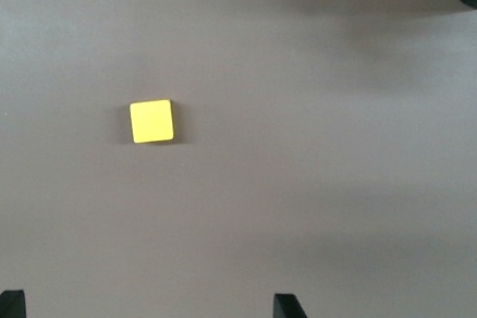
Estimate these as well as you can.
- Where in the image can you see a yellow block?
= (150, 120)
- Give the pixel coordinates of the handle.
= can't see any handle
